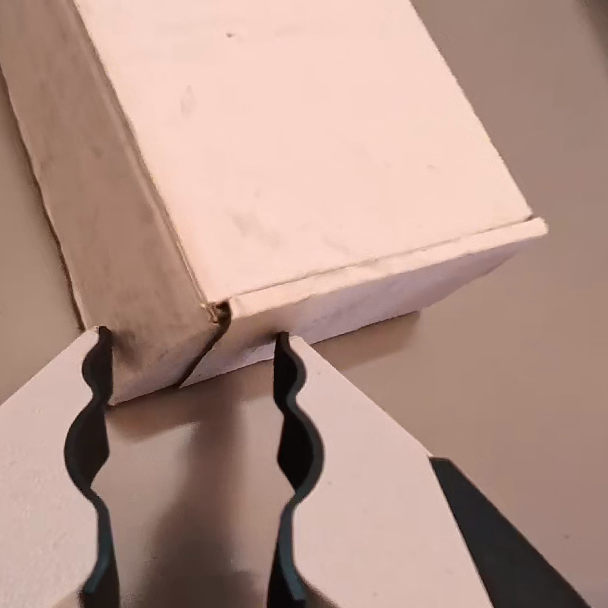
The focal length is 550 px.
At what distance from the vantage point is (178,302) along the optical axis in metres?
0.123

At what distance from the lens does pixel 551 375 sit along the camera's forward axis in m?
0.236

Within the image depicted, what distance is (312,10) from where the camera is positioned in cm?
17.6

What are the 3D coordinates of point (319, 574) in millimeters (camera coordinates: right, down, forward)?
(2, 35, 69)

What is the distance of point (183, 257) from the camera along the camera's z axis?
0.397 feet

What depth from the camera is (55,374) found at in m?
0.103

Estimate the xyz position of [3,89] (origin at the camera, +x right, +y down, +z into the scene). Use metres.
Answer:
(-0.101, -0.070, 0.180)

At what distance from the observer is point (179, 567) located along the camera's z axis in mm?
140

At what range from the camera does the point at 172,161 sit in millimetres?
130

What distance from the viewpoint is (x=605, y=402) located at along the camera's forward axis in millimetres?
242

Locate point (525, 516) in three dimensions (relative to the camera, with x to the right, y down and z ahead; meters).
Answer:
(0.074, 0.075, 0.201)

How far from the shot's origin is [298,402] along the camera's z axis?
104 millimetres
